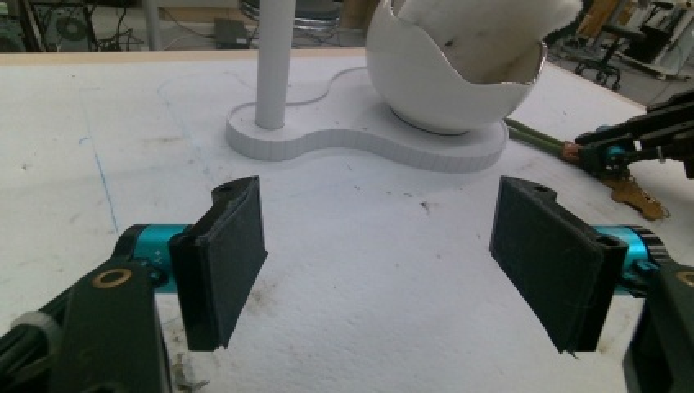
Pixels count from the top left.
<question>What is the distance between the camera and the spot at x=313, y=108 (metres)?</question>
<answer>0.287 m</answer>
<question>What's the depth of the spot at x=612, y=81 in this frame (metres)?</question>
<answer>3.262 m</answer>
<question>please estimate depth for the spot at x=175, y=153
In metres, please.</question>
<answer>0.230 m</answer>
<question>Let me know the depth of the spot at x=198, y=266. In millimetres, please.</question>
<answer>71 mm</answer>
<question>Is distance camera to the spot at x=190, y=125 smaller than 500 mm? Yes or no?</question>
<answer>yes</answer>
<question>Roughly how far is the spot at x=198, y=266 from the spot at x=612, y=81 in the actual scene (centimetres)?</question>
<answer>419.1 cm</answer>
